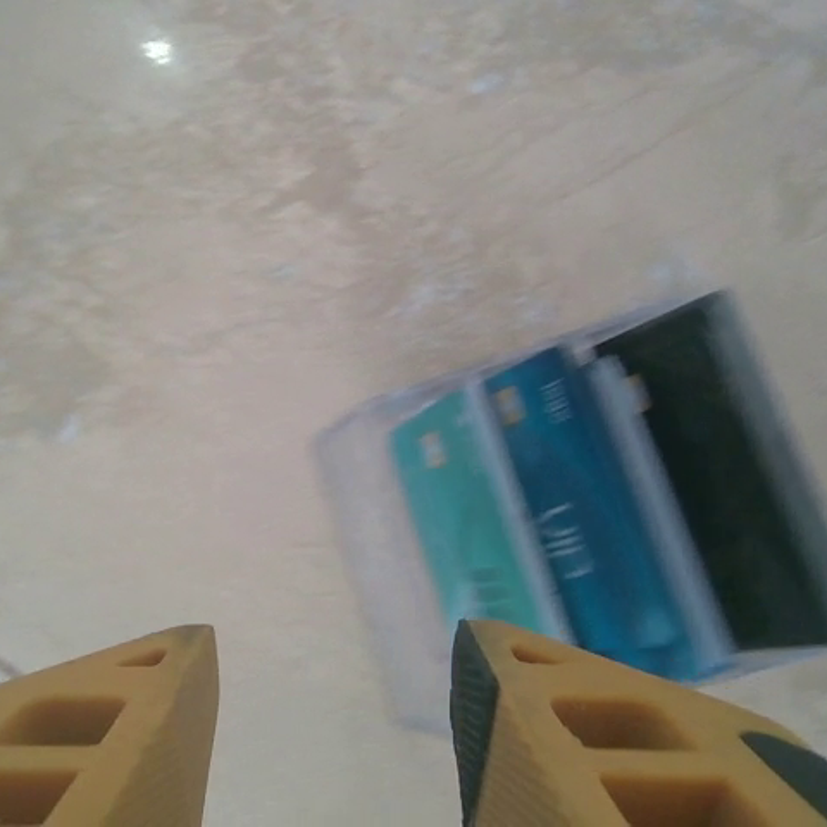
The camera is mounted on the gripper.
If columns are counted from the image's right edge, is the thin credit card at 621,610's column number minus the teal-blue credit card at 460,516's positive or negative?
negative
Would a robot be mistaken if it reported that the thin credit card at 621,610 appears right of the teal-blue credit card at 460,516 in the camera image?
no
